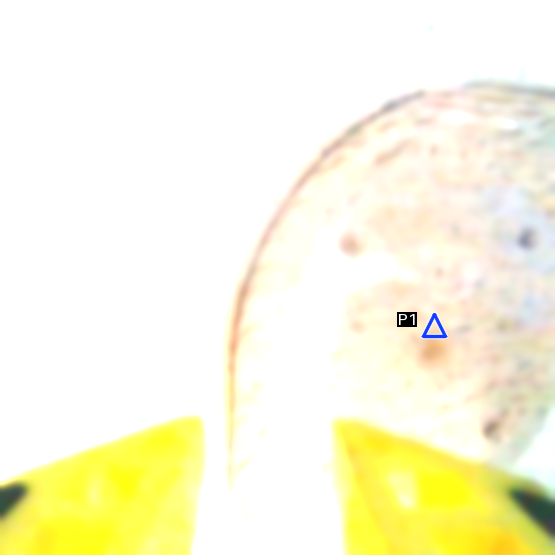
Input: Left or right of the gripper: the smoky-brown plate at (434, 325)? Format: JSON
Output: {"result": "right"}
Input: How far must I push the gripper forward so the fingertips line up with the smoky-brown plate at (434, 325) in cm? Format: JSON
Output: {"result_cm": 4.5}
